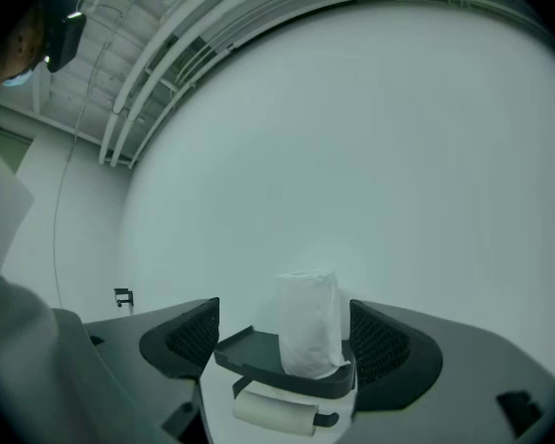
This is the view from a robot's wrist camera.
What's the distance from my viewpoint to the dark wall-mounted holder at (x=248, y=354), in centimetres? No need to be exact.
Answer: 14 cm
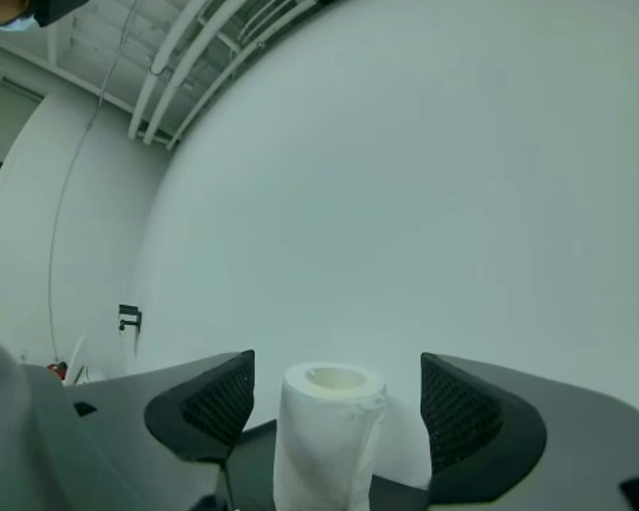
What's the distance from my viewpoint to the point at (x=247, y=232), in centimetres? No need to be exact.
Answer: 32 cm
